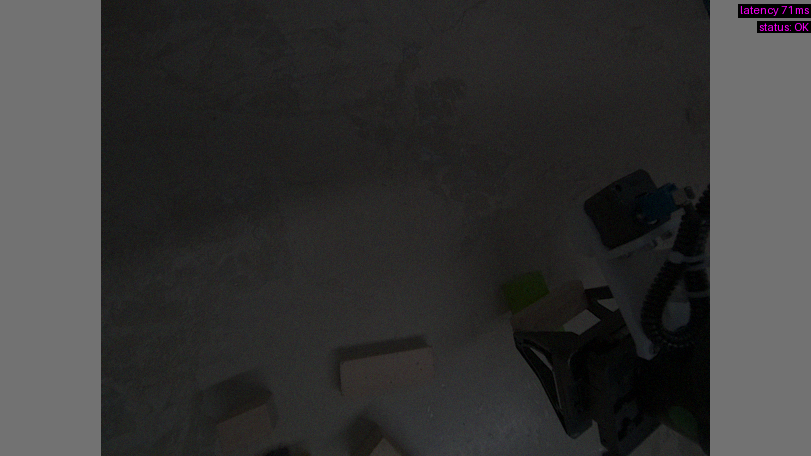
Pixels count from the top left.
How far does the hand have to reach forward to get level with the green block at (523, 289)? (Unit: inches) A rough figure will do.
7 inches
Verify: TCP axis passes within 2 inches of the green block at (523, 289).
Nope
